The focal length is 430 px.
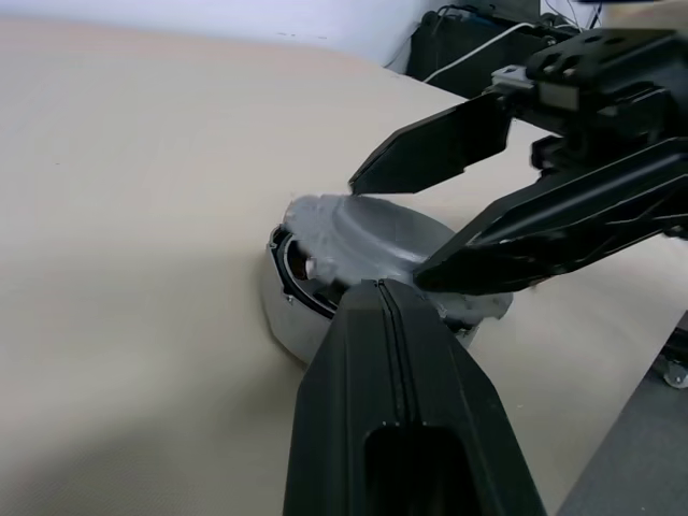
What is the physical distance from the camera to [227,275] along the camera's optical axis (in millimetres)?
192

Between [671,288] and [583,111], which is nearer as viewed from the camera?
[583,111]

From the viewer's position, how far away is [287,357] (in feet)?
0.528

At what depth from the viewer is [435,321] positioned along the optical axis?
7.4 centimetres

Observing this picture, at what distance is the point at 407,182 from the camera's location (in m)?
0.176

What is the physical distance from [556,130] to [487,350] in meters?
0.097

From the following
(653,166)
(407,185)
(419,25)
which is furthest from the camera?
(419,25)

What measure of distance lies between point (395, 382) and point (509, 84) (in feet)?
0.490

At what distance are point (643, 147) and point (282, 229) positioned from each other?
11.7 cm

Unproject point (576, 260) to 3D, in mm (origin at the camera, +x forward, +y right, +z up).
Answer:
(111, 61, 0)

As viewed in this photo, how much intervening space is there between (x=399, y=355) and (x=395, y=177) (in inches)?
4.65

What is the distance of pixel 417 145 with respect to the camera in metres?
0.170

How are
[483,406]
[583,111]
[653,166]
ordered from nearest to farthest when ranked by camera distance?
[483,406] < [653,166] < [583,111]

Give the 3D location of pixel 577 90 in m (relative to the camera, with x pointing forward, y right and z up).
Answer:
(0.129, 0.071, 0.052)

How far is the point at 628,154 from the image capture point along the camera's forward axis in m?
0.111

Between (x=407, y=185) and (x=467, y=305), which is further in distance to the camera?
(x=407, y=185)

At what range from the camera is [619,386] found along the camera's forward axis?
19.3 centimetres

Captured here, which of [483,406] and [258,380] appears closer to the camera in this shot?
[483,406]

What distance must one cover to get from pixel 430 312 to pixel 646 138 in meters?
0.093

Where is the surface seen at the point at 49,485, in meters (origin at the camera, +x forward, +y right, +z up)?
(0.109, -0.075, -0.058)

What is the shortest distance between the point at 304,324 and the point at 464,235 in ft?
0.198

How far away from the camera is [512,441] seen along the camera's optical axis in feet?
0.192

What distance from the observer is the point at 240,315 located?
0.568 feet
